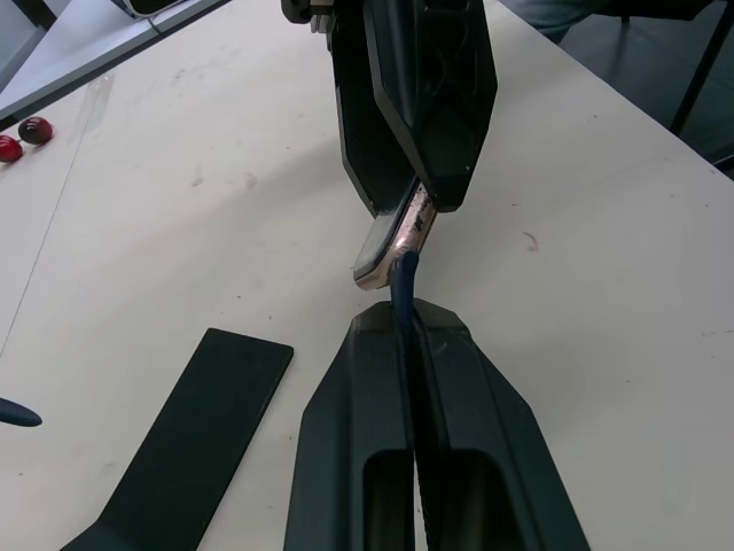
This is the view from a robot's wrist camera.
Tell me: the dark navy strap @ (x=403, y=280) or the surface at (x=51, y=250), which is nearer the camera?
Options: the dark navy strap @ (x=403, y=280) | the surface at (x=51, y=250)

the dark navy strap @ (x=403, y=280)

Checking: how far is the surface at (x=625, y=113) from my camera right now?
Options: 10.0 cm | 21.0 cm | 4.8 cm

21.0 cm

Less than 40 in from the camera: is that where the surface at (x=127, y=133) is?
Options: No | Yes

Yes

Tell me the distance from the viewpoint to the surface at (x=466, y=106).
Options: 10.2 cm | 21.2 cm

10.2 cm

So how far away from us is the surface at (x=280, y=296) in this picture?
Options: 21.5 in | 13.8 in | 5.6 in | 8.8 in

8.8 in

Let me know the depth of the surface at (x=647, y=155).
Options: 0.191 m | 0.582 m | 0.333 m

0.191 m

